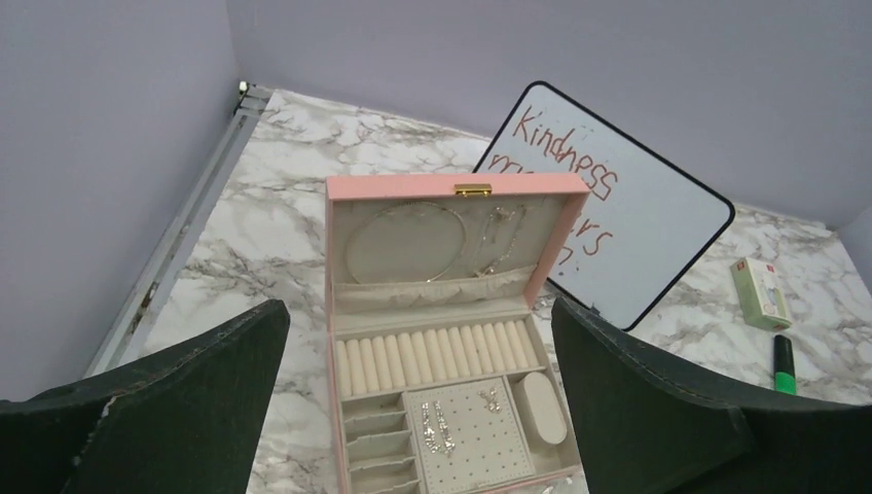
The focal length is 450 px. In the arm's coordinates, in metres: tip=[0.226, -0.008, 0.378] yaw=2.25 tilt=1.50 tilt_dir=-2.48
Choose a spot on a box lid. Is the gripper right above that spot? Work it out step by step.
Box lid: pixel (443, 239)
Where the gripper would land: (352, 467)
Gap right in the picture ≈ 0.057 m
Gap up in the picture ≈ 0.181 m
Picture right, in the arm's axes = (cos(yaw), sin(yaw)) = (cos(2.25), sin(2.25)) = (-0.628, 0.778)
Picture up, in the arm's axes = (-sin(yaw), cos(yaw)) = (-0.778, -0.628)
Move = gap right * picture right + gap up * picture up = 0.057 * (-0.628, 0.778) + 0.181 * (-0.778, -0.628) = (-0.177, -0.069) m
Target = tip + move = (0.226, -0.008) + (-0.177, -0.069) = (0.049, -0.077) m
Distance to move = sqrt((-0.177)^2 + (-0.069)^2) = 0.190 m
Lined up (within 0.02 m)? 0.190 >= 0.02, so no
